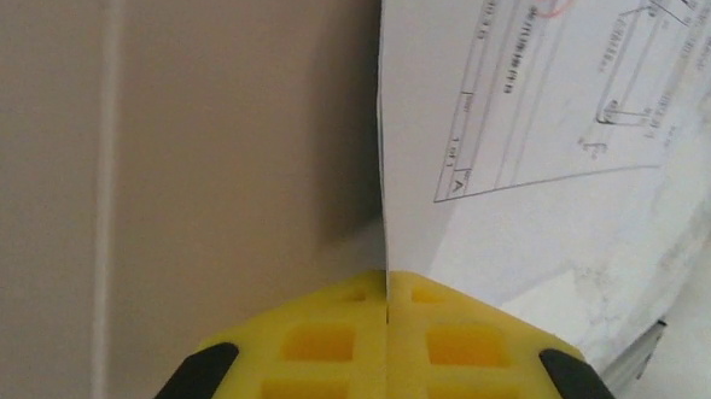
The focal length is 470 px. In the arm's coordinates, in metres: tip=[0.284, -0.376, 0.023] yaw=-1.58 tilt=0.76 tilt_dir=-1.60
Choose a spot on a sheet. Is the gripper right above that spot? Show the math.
Sheet: pixel (543, 104)
Going straight down, the gripper lands at: (353, 267)
Gap right in the image ≈ 0.059 m
Gap up in the image ≈ 0.023 m
Image right, in the arm's axes = (cos(yaw), sin(yaw)) = (cos(-1.58), sin(-1.58)) = (-0.009, -1.000)
Image up, in the arm's axes = (-sin(yaw), cos(yaw)) = (1.000, -0.009)
Move = gap right * image right + gap up * image up = 0.059 * (-0.009, -1.000) + 0.023 * (1.000, -0.009) = (0.022, -0.059) m
New position = tip + move = (0.284, -0.376) + (0.022, -0.059) = (0.306, -0.435) m
Length of the move = sqrt(0.022^2 + (-0.059)^2) = 0.063 m
Lined up (within 0.02 m)? 0.063 >= 0.02, so no
